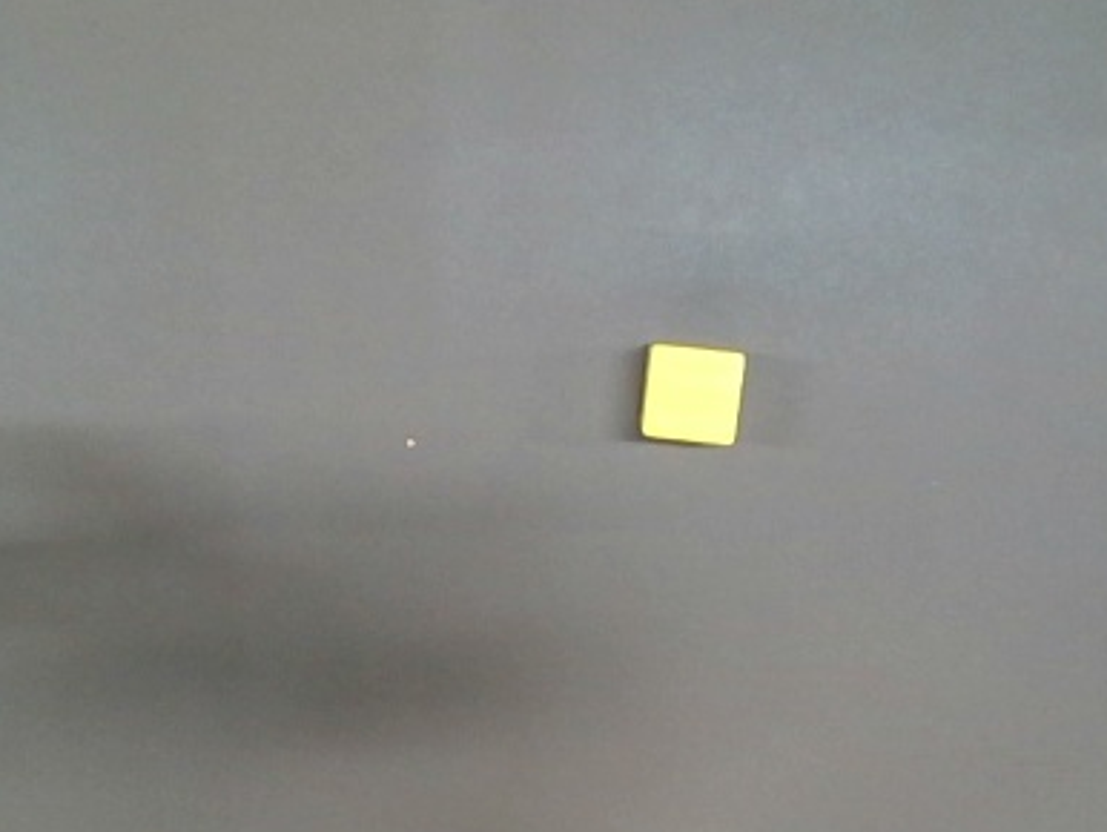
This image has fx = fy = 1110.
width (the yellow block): 1.9 inches
